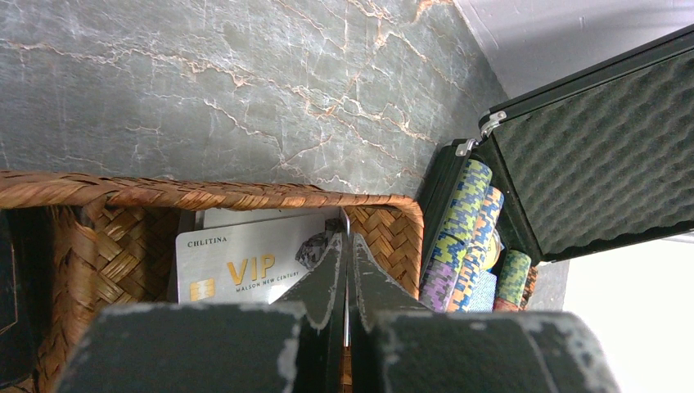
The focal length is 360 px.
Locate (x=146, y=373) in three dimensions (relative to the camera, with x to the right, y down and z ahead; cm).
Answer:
(-1.8, 1.5, 3.0)

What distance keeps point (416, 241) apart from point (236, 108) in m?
0.123

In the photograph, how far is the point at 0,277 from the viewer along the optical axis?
3.88 inches

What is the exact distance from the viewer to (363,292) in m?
0.086

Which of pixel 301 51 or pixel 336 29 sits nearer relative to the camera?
pixel 301 51

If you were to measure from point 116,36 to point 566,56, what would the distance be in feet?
1.400

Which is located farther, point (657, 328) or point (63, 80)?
point (657, 328)

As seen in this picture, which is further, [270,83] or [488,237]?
[488,237]

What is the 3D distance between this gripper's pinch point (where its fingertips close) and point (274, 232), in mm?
52

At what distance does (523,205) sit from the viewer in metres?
0.438

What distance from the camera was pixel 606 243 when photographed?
1.595 feet

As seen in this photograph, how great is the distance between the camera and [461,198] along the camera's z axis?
1.051 feet

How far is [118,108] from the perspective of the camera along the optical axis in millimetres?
153

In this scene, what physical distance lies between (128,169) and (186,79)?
52mm

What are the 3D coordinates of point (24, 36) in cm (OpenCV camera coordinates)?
(-12.1, -6.0, 13.0)

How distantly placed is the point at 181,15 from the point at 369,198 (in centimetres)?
12.6

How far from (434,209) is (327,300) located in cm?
24.0

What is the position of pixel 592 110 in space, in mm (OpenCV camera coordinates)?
(223, -81, 327)

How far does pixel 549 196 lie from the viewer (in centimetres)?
42.5

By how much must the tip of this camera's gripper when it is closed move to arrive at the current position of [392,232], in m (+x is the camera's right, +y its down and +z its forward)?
(0.025, 0.002, 0.054)

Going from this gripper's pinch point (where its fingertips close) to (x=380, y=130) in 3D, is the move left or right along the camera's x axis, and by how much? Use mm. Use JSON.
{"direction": "right", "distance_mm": 25}

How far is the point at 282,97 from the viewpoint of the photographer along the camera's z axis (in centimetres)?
21.5

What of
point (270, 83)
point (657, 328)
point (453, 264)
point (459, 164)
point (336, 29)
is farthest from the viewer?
point (657, 328)

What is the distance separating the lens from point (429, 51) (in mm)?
331

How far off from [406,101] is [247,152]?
0.538 ft

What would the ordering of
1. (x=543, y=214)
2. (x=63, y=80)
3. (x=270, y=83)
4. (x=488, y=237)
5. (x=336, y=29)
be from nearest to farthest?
(x=63, y=80), (x=270, y=83), (x=336, y=29), (x=488, y=237), (x=543, y=214)

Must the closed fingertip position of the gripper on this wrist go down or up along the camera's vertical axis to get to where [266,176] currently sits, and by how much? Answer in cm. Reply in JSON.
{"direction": "up", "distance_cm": 3.1}
